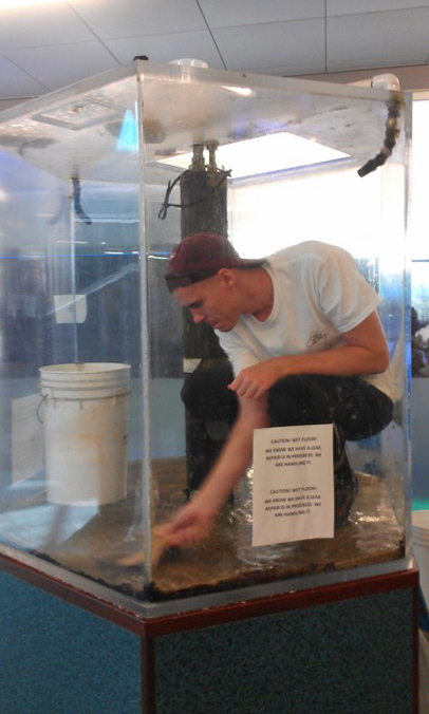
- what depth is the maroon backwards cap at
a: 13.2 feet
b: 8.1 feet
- b
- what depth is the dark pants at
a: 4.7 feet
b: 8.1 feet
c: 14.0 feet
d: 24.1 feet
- b
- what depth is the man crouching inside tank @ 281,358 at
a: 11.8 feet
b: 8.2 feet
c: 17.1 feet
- b
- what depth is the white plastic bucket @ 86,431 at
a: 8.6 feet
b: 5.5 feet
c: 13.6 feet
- a
